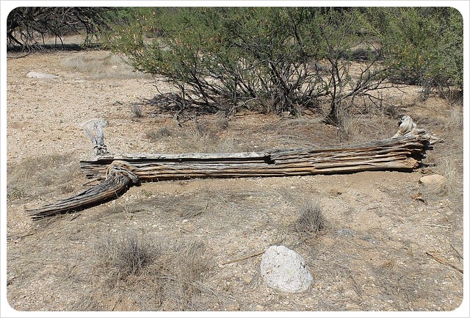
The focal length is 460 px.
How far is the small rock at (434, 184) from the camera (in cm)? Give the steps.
Opposite edges: (418, 182), (446, 182)
Real span ≈ 29.1 cm
Span in pixels = 446 - 418 = 28 px
Distance from the camera = focal length · real span / span in pixels = 460 · 29.1 / 28 = 478.1 cm
